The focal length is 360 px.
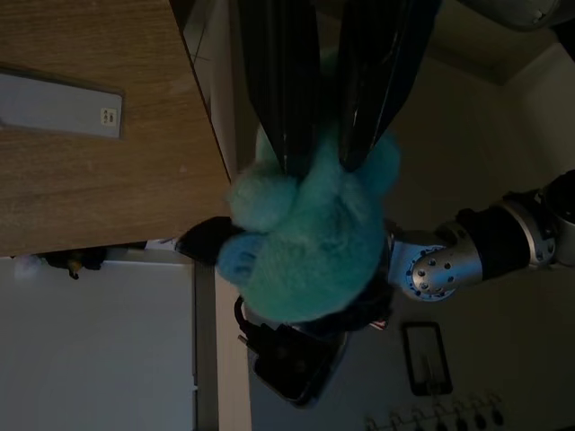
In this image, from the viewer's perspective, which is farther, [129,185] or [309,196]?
[129,185]

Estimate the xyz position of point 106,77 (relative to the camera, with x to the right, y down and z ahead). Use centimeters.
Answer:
(-13.9, -11.0, 27.3)

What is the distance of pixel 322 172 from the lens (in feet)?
0.30

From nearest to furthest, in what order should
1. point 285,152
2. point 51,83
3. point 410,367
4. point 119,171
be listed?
point 285,152, point 51,83, point 119,171, point 410,367

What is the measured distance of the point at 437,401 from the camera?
518mm

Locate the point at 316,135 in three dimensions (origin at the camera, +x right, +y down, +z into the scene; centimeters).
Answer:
(0.7, -2.0, 8.5)

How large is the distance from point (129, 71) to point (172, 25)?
0.05 m

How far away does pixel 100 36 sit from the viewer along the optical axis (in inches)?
9.63

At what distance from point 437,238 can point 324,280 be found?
9.06 inches

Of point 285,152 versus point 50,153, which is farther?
point 50,153

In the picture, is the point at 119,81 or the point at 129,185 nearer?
the point at 119,81

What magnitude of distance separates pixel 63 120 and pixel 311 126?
307 millimetres

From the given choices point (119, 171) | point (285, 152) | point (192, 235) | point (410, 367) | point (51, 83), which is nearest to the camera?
point (285, 152)

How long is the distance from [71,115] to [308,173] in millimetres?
290

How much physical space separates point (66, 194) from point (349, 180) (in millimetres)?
404

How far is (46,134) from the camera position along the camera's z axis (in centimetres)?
31.7

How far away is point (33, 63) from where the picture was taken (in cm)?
25.7

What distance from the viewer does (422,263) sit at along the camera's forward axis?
282mm

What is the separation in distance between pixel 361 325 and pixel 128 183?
32.5 centimetres

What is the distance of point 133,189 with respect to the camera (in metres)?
0.41

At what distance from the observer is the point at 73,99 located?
28.5cm

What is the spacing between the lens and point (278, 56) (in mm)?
65

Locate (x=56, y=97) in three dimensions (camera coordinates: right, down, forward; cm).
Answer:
(-18.4, -9.7, 28.1)
